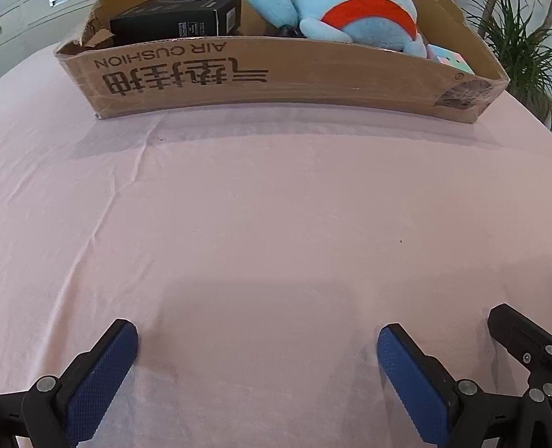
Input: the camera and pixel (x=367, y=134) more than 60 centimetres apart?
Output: No.
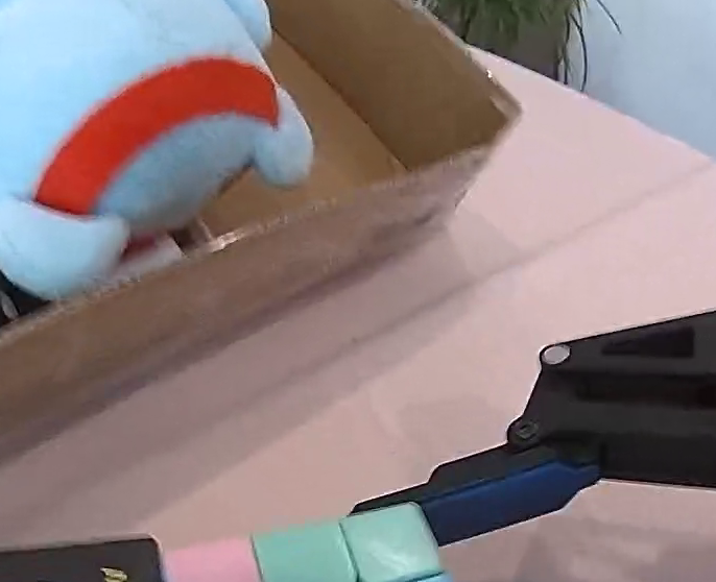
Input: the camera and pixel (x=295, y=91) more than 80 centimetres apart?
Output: No.
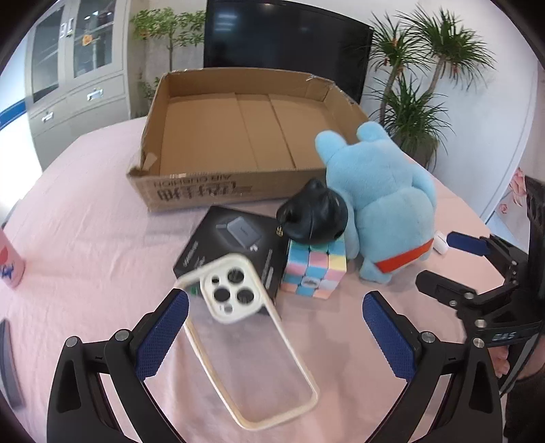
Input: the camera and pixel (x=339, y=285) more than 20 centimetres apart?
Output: Yes.
